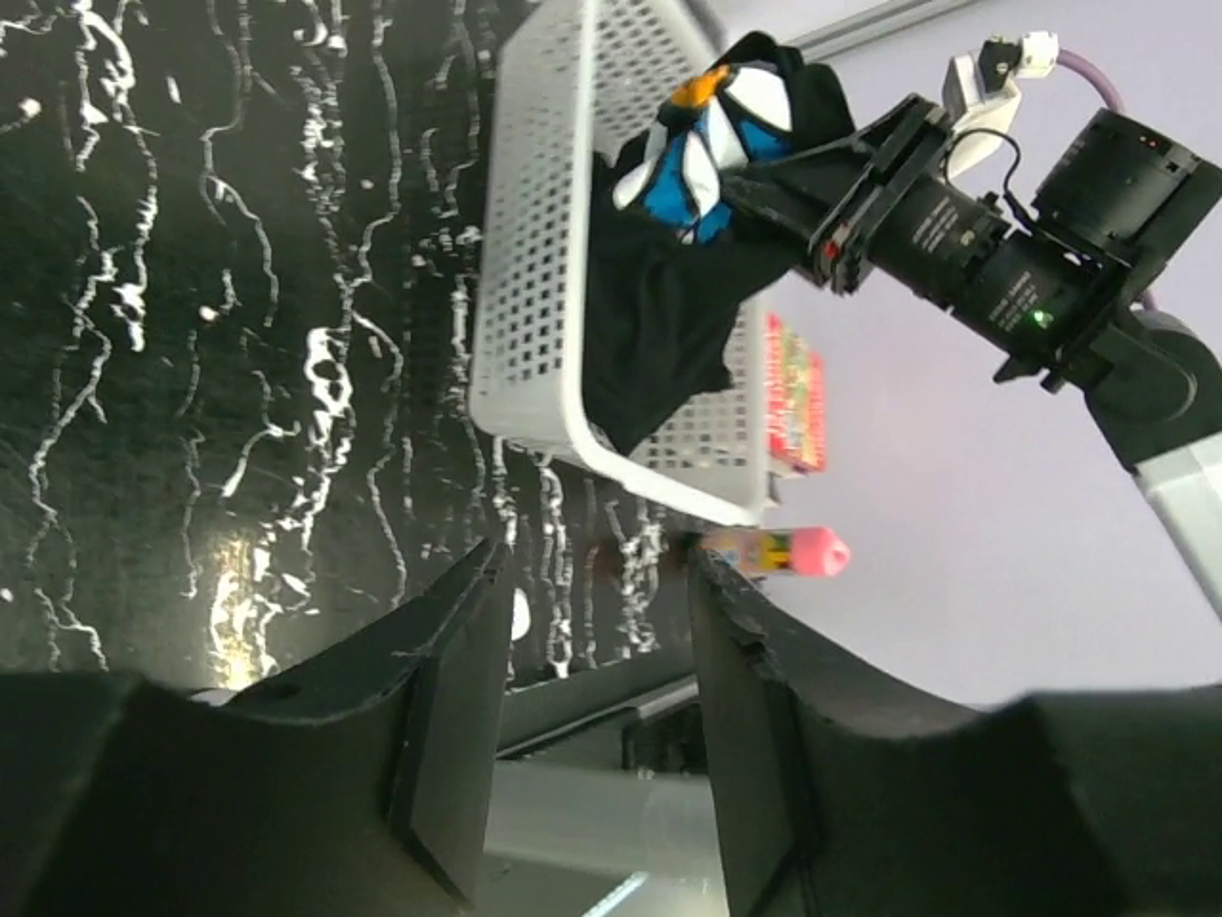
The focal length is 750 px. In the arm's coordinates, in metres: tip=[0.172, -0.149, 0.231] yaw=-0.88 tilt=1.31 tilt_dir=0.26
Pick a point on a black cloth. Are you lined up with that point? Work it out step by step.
Black cloth: at (663, 297)
Spot straight below the gripper: (83, 579)
Gap right in the picture ≈ 0.253 m
Gap up in the picture ≈ 0.183 m
Picture right, in the arm's axes = (cos(yaw), sin(yaw)) = (cos(-0.88), sin(-0.88)) = (0.637, -0.771)
Picture up, in the arm's axes = (-sin(yaw), cos(yaw)) = (0.771, 0.637)
Move = gap right × picture right + gap up × picture up = 0.253 × (0.637, -0.771) + 0.183 × (0.771, 0.637) = (0.302, -0.078) m
Target = tip + move = (0.172, -0.149) + (0.302, -0.078) = (0.474, -0.227) m
Distance to move = √(0.302² + (-0.078)²) = 0.312 m
Lined up (within 0.02 m)? 0.312 ≥ 0.02, so no
